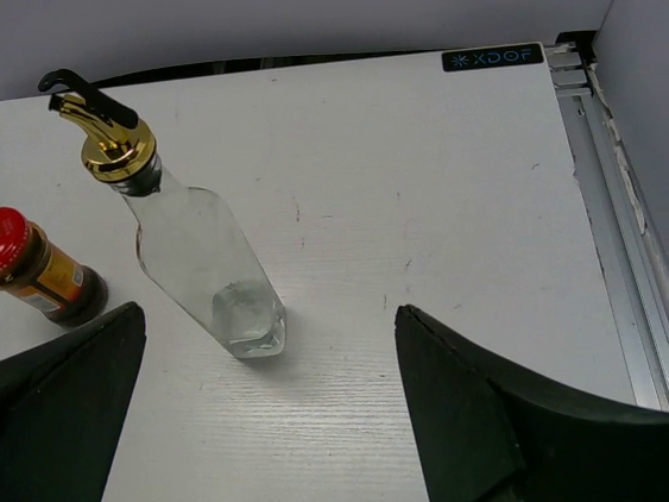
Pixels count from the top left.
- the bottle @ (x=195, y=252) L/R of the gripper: Left
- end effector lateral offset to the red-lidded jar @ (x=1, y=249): Left by 22.8 cm
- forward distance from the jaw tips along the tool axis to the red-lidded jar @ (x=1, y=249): 16.2 cm
